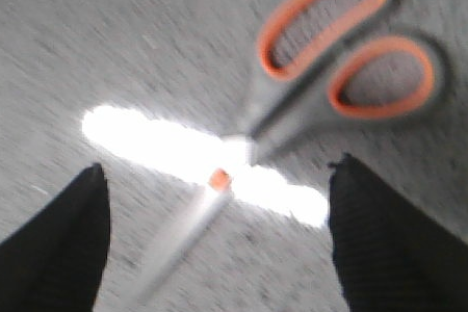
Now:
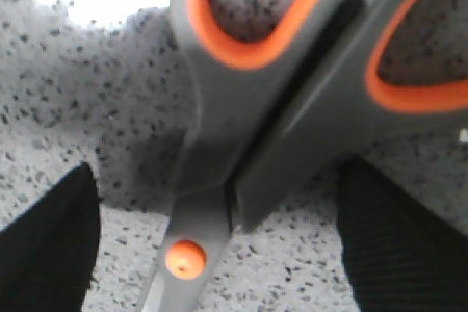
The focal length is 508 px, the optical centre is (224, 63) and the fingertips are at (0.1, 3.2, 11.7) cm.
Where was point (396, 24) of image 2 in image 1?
[348, 72]
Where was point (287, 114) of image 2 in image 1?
[290, 105]
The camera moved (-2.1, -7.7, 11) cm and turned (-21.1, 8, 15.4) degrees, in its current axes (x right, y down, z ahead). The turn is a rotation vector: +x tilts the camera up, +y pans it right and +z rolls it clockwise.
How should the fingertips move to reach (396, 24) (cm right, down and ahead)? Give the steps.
Same point in image 1: (348, 72)
Lens distortion: small
Corrected for the turn = (348, 72) rotated by (21.1, -8, -15.4) degrees = (253, -145)
Parallax in y = -145 - 24 = -169 px
Pixels from centre = -145 - 63 = -208 px
Depth = (focal length · move down - pixels from centre · move ahead) / parallax = (508 · (-7.7) - (-208) · 11) / (-169) = (-3911.6 - (-2288)) / (-169) = -1623.6 / (-169) = 9.6 cm
Right of the camera = (x - centre x) · depth / focal length = (396 - 224) · 9.6 / 508 = 3.3 cm
Down from the camera = (y - centre y) · depth / focal length = (24 - 63) · 9.6 / 508 = -0.7 cm
From the fingertips = (right, down, depth) - fingertips = (3.3, -0.7, 9.6) - (0.1, 3.2, 11.7) = (3.2, -3.9, -2.1) cm
Between the fingers? no
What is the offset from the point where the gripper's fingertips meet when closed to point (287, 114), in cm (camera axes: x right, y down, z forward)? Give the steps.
Same point in image 1: (290, 105)
Lens distortion: small
Corrected for the turn = (290, 105) rotated by (21.1, -8, -15.4) degrees = (203, -94)
Parallax in y = -94 - 114 = -208 px
Pixels from centre = -94 - 63 = -157 px
Depth = (focal length · move down - pixels from centre · move ahead) / parallax = (508 · (-7.7) - (-157) · 11) / (-208) = (-3911.6 - (-1727)) / (-208) = -2184.6 / (-208) = 10.5 cm
Right of the camera = (x - centre x) · depth / focal length = (287 - 224) · 10.5 / 508 = 1.3 cm
Down from the camera = (y - centre y) · depth / focal length = (114 - 63) · 10.5 / 508 = 1.1 cm
From the fingertips = (right, down, depth) - fingertips = (1.3, 1.1, 10.5) - (0.1, 3.2, 11.7) = (1.2, -2.1, -1.2) cm
Between the fingers? no
